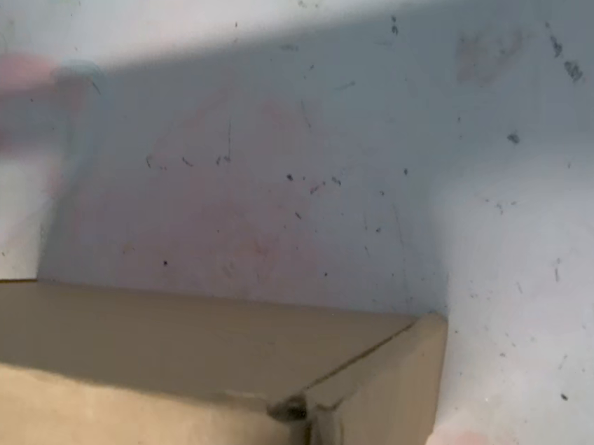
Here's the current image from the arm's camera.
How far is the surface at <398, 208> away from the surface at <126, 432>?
roughly 179 millimetres

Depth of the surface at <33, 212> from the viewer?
roughly 346 millimetres

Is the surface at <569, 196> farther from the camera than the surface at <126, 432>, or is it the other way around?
the surface at <569, 196>

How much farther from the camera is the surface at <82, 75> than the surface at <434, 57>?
roughly 95 millimetres

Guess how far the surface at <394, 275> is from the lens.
roughly 237 millimetres

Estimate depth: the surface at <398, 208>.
roughly 240 millimetres

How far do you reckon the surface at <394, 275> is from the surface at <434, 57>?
roughly 99 millimetres

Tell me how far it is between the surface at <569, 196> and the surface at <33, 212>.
roughly 340 millimetres

